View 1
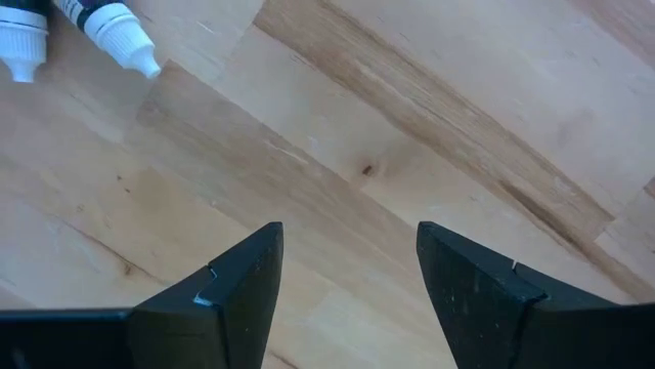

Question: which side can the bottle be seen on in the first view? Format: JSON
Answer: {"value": "left"}

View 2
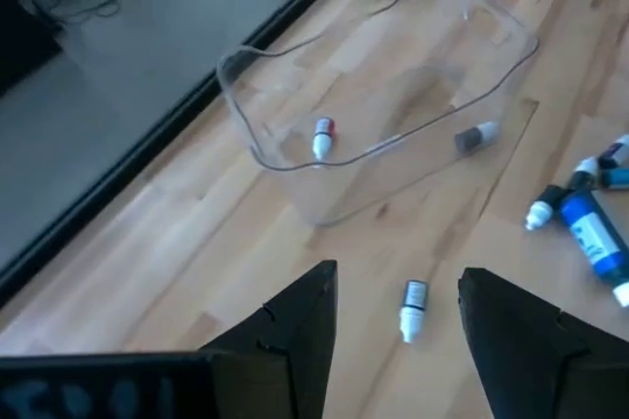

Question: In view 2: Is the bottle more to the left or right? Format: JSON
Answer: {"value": "right"}

